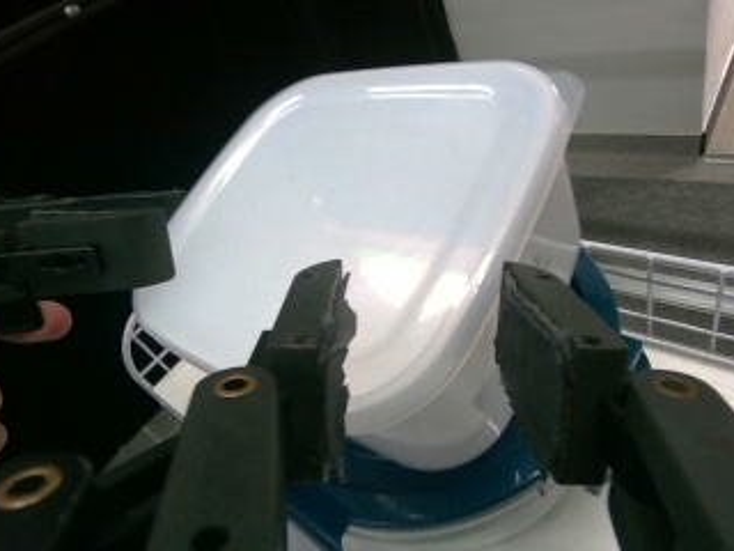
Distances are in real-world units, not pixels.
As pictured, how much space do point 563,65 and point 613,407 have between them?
5.611 feet

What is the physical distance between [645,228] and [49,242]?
1.52m

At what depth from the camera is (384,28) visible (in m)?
1.56

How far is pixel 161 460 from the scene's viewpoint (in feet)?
0.22

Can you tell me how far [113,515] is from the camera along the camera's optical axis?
0.06m

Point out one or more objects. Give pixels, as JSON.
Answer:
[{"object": "tub", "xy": [388, 196]}]

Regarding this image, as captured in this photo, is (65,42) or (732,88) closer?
(65,42)

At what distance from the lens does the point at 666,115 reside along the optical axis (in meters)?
1.48

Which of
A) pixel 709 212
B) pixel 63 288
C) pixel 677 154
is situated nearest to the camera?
pixel 63 288

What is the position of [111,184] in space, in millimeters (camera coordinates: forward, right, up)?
(1095, -556, 197)

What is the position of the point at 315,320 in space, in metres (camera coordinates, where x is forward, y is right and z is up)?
(0.083, -0.008, -0.007)

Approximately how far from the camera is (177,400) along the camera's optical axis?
0.33 m

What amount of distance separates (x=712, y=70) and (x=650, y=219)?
1.538 ft

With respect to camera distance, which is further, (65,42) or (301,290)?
(65,42)

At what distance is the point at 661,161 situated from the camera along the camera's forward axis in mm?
1552

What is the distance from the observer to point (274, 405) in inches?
2.64

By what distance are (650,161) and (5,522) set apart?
6.015 ft

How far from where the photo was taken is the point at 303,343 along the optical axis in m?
0.08
